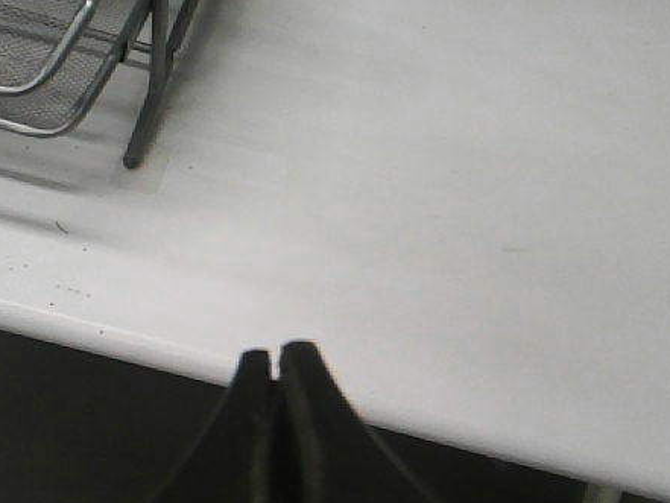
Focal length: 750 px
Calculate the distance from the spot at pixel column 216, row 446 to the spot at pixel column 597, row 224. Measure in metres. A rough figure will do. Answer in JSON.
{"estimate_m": 0.46}
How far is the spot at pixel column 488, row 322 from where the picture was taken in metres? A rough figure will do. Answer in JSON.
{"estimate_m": 0.44}
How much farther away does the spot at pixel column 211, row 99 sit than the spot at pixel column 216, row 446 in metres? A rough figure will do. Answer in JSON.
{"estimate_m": 0.42}
